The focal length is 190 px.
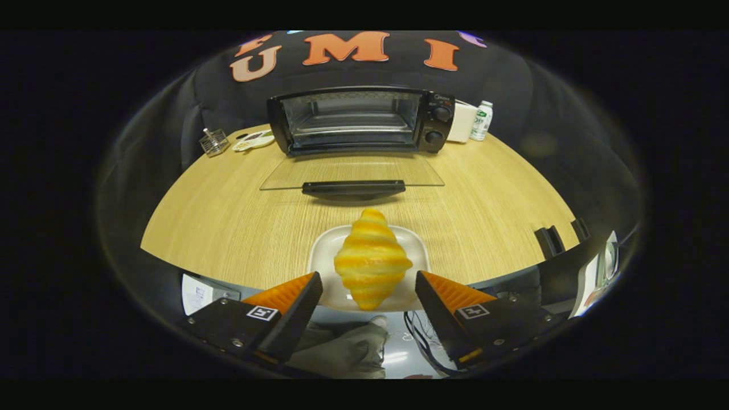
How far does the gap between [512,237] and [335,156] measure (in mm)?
413

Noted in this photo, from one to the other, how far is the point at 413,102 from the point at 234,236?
460mm

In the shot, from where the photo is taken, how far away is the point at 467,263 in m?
0.224

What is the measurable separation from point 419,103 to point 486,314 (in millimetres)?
382

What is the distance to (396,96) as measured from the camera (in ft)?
0.955

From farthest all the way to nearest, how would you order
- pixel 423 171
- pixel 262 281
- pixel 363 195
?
pixel 423 171
pixel 363 195
pixel 262 281

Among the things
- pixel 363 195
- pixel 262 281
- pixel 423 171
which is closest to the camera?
pixel 262 281

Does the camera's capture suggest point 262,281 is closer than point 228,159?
Yes

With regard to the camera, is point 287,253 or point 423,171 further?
point 423,171

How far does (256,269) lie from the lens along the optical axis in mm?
211

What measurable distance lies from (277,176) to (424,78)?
2.855 ft

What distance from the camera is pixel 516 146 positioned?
3.083 feet

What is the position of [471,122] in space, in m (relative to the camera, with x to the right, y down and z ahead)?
(0.297, -0.299, 0.415)

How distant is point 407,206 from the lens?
0.301 meters

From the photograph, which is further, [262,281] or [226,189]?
[226,189]

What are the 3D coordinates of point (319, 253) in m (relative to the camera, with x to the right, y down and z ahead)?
(-0.063, 0.060, 0.227)

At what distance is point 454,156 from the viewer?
0.436 metres

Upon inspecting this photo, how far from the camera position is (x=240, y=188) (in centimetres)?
33.7

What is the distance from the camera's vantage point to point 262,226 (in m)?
0.266

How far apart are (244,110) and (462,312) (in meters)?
1.266

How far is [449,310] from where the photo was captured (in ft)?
0.267

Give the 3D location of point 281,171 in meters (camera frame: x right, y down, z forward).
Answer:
(-0.192, -0.104, 0.371)

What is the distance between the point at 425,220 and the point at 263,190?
0.309m
